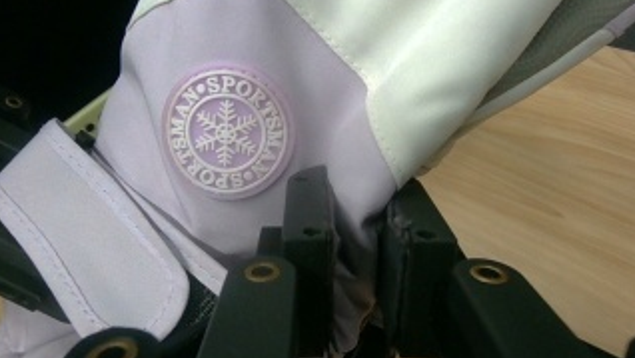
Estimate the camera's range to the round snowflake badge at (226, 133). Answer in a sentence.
Seen from the camera, the round snowflake badge at (226, 133) lies at a depth of 0.094 meters.

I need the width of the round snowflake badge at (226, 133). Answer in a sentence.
For the round snowflake badge at (226, 133), the width is 0.028 meters.

